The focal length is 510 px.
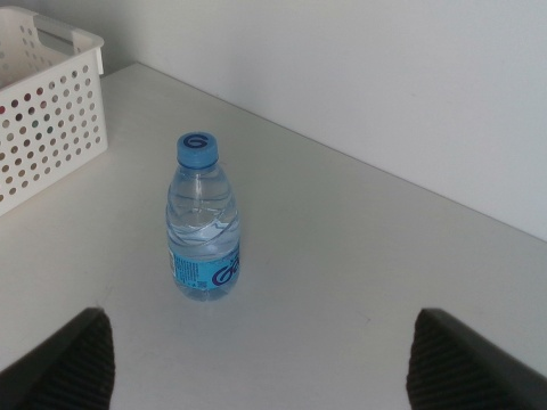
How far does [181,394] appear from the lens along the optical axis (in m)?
0.427

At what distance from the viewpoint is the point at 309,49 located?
63.2 cm

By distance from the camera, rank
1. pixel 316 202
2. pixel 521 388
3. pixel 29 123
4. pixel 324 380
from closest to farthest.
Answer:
pixel 521 388 → pixel 324 380 → pixel 29 123 → pixel 316 202

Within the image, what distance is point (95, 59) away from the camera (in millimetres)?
577

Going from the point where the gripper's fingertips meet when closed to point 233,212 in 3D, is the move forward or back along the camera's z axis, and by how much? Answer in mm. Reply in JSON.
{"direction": "forward", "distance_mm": 330}

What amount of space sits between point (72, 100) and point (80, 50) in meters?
0.067

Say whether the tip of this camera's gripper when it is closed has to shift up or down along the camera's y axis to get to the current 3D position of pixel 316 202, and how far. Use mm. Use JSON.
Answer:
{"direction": "up", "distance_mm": 35}

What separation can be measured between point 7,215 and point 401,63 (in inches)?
18.78

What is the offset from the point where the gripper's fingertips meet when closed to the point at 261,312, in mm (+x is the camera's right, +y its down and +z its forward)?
(-10, 72, 375)

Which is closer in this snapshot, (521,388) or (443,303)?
(521,388)

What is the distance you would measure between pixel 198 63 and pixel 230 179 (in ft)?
0.736

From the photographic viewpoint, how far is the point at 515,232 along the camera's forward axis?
58.9 centimetres

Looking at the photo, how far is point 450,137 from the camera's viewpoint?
58.3cm

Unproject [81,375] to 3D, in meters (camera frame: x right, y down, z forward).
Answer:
(-0.036, 0.032, 0.095)

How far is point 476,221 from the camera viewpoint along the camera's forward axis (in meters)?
0.600

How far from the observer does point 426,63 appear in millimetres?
552

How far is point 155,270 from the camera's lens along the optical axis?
0.528 metres

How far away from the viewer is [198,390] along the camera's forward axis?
431 mm

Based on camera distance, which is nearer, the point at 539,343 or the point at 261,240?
the point at 539,343

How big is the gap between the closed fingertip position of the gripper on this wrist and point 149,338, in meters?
0.377

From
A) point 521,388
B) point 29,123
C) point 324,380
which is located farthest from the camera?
point 29,123

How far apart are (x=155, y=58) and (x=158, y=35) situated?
0.157 feet

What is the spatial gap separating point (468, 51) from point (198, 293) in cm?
35.1

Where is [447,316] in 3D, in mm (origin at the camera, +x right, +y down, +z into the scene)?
(38, 24, 115)

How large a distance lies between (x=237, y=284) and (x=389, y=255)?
16.4cm

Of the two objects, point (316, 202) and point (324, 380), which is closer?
point (324, 380)

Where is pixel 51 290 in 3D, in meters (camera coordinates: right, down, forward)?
(-0.221, 0.086, 0.503)
